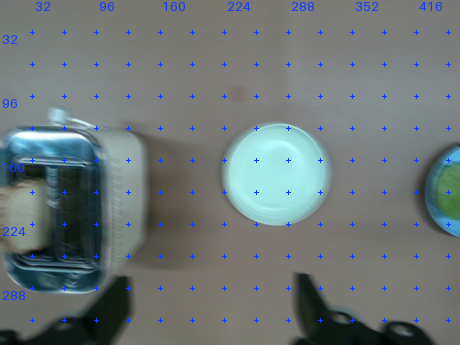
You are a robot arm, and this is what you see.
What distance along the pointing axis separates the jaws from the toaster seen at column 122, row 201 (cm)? 27.6 centimeters
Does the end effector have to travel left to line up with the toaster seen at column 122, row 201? yes
